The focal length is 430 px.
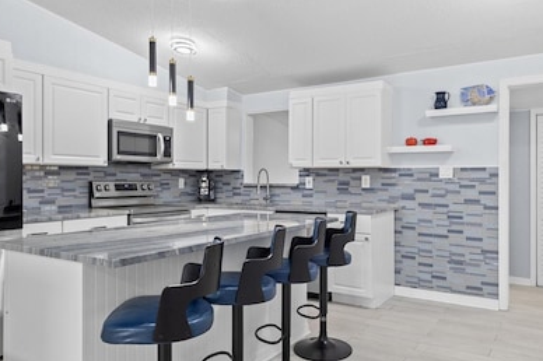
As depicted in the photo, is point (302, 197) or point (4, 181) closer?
point (4, 181)

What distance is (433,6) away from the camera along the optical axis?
3.14m

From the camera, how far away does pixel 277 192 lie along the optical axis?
5.29 m

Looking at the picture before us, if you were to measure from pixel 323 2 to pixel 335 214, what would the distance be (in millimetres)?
2019

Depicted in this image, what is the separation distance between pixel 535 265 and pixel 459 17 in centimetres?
319

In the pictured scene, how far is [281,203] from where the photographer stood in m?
5.20

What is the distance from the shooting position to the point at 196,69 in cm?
486

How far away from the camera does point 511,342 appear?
3.07 metres

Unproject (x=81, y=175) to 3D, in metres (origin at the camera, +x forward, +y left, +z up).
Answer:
(4.35, 1.88, 0.05)

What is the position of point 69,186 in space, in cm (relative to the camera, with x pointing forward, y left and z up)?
(425, 195, -6)

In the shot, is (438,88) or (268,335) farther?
(438,88)

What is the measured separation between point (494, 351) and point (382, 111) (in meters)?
2.34

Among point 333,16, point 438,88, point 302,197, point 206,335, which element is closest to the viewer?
point 206,335

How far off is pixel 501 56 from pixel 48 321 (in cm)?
403

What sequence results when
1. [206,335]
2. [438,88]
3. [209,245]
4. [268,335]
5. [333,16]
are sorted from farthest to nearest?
1. [438,88]
2. [333,16]
3. [268,335]
4. [206,335]
5. [209,245]

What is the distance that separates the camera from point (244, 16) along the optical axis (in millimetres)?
3592

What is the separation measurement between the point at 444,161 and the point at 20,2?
13.3 feet

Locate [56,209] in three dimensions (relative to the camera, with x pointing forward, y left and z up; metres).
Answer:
(4.14, 2.02, -0.27)

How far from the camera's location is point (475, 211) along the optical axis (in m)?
3.97

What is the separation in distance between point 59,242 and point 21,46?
8.58ft

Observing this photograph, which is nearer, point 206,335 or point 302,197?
point 206,335

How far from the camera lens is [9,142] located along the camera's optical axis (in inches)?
118

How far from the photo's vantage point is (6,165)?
2.98m
